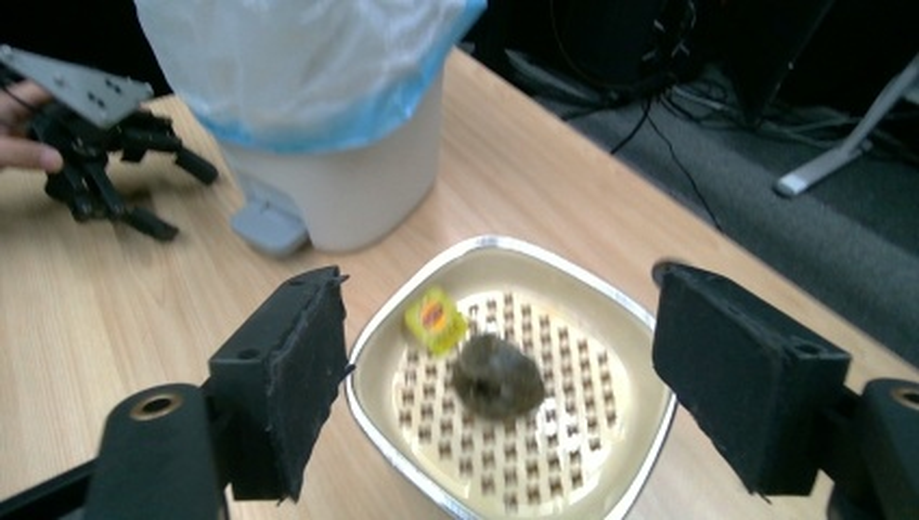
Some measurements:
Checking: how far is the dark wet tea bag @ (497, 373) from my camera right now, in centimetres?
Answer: 24.2 centimetres
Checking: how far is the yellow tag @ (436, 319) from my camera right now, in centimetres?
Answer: 25.3 centimetres
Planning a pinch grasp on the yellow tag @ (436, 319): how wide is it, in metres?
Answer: 0.030 metres
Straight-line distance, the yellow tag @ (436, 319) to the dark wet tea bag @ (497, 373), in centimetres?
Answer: 4.3 centimetres
